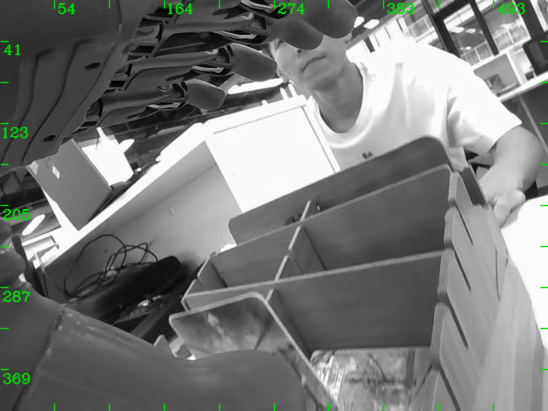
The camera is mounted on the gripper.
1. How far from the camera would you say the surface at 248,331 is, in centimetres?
Approx. 10.0 centimetres.
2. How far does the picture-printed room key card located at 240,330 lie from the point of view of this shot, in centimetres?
Approx. 10.1 centimetres.
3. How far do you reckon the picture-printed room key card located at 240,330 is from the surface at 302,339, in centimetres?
Approx. 9.3 centimetres.
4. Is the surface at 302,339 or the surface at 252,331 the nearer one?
The surface at 252,331.
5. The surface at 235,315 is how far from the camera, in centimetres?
Approx. 9.9 centimetres.
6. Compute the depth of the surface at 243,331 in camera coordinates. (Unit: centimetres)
Approx. 10.1 centimetres.
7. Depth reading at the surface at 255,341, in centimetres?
Approx. 10.0 centimetres.
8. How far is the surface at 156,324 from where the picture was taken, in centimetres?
Approx. 48.5 centimetres.
